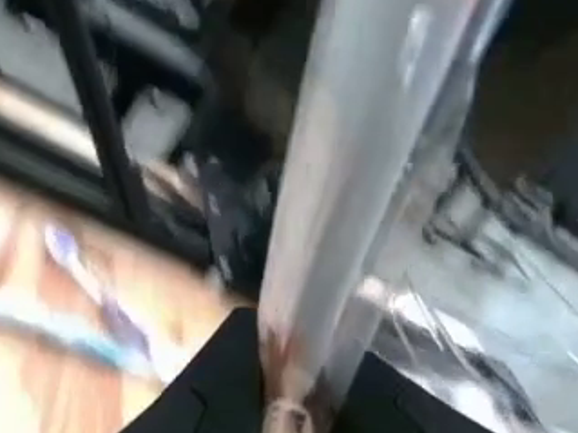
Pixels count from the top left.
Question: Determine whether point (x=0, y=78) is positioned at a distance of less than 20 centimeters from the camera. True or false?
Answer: false

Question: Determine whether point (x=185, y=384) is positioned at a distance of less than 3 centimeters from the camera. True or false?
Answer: false

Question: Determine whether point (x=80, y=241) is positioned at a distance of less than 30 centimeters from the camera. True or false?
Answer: false

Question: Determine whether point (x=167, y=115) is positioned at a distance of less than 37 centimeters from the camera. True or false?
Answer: false

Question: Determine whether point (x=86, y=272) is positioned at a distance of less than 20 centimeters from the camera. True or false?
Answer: false

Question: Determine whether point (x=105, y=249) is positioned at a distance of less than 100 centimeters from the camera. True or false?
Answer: true

